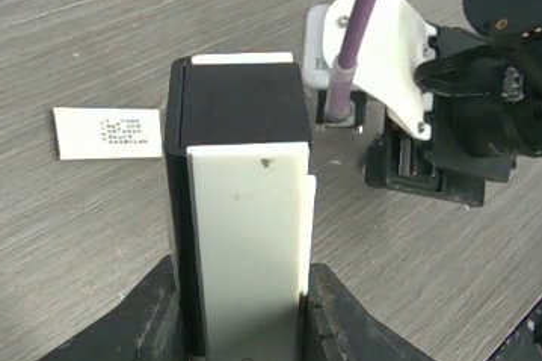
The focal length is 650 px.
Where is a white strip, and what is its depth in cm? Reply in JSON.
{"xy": [100, 132], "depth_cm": 35.5}
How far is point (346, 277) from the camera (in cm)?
42.0
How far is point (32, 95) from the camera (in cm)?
34.5
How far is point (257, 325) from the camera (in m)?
0.119
